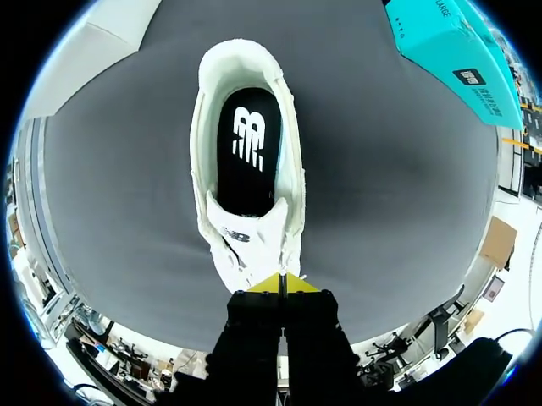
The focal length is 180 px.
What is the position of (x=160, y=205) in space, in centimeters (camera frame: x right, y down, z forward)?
(-16.6, -0.3, 19.8)

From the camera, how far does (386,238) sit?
0.253 meters

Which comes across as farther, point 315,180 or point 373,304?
point 373,304

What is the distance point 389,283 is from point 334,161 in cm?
27.9

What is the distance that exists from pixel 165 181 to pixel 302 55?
23.1 centimetres

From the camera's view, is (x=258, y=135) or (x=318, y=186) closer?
(x=258, y=135)

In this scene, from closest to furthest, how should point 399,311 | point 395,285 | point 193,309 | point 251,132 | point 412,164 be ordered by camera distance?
point 251,132 → point 412,164 → point 193,309 → point 395,285 → point 399,311

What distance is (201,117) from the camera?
10.6 centimetres

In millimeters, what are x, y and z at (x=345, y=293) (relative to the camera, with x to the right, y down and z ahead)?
(111, 154, 282)

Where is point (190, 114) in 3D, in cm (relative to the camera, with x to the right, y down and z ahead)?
(-10.8, -10.9, 16.6)

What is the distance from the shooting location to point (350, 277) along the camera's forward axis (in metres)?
0.270

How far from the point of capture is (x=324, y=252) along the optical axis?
0.246 m

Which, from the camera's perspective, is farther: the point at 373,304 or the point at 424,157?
the point at 373,304

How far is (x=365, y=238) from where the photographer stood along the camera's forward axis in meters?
0.247

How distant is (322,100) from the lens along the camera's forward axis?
17.7 cm

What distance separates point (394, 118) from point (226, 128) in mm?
217

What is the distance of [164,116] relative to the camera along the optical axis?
0.161 meters

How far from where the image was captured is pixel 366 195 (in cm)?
22.3

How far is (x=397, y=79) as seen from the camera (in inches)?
6.63

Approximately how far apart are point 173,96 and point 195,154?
0.407ft

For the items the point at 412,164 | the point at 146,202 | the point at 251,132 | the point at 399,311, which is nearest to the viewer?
the point at 251,132

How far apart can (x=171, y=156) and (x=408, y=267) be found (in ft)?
1.481

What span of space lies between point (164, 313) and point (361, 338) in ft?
1.676
